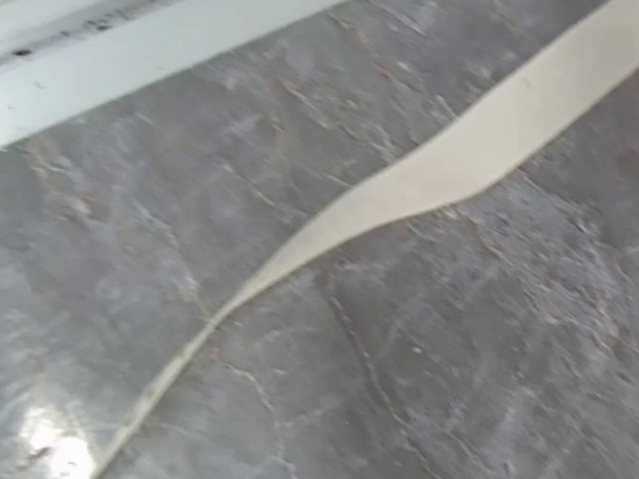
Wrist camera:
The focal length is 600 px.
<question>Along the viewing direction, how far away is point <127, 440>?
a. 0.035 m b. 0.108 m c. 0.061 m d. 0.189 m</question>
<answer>d</answer>
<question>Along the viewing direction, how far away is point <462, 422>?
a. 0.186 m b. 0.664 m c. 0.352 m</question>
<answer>a</answer>
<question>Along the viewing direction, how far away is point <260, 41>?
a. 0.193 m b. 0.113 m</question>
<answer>a</answer>
